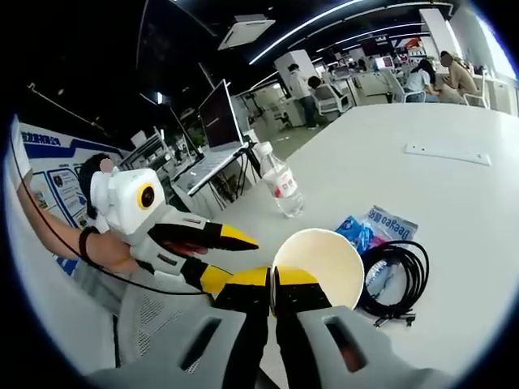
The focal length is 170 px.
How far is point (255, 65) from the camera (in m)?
4.336
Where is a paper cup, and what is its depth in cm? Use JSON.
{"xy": [319, 251], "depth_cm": 11.8}
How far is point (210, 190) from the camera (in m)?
1.857
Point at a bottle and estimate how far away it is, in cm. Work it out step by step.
Pixel: (276, 173)
Endpoints: (268, 185), (291, 172)
Apparent span = sqrt((291 - 268)^2 + (185 - 172)^2) = 26 px
True span ≈ 5.4 cm
Distance from the camera = focal length * true span / apparent span = 170 * 5.4 / 26 = 35.3 cm
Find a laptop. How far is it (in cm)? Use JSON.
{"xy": [222, 131], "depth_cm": 62.2}
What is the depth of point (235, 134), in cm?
54.8
